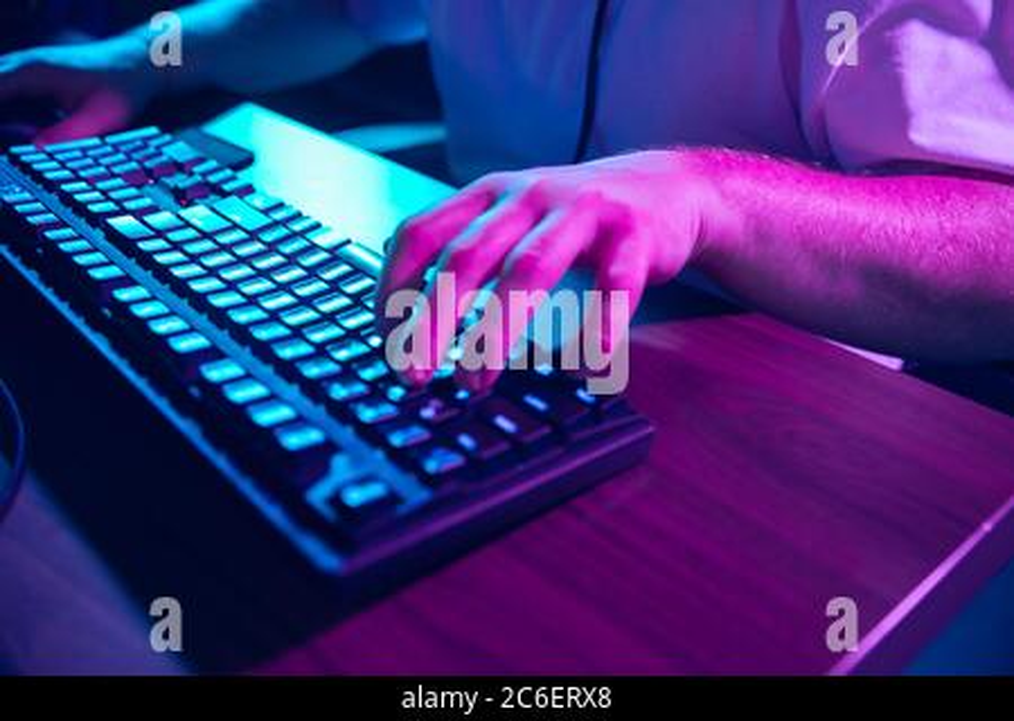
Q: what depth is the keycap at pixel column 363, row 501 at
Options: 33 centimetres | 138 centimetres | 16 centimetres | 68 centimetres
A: 33 centimetres
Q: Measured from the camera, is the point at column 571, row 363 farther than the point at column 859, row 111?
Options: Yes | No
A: No
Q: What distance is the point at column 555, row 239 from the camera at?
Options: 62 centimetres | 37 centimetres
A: 37 centimetres
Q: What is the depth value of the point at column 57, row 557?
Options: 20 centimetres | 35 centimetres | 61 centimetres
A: 35 centimetres
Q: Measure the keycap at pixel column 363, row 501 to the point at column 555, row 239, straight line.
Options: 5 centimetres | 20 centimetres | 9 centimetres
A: 9 centimetres
